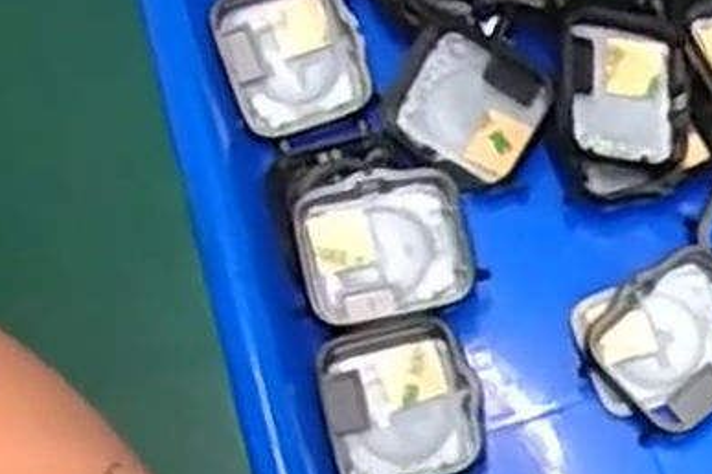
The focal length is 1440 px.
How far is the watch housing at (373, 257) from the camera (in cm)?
37.3
